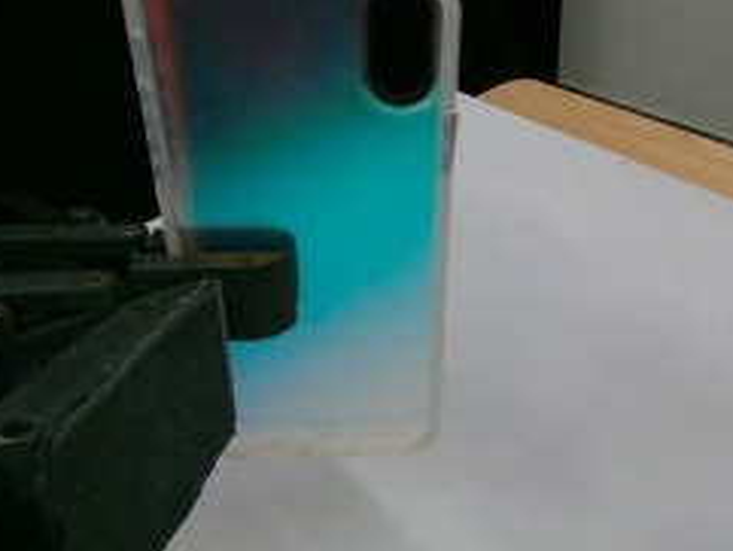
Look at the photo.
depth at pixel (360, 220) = 18.2 cm
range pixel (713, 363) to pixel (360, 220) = 21.6 cm
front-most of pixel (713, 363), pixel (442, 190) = pixel (442, 190)
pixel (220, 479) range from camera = 30.5 cm
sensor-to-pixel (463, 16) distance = 155.7 cm
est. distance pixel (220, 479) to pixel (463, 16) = 147.1 cm
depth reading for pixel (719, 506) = 24.7 cm
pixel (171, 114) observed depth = 17.0 cm
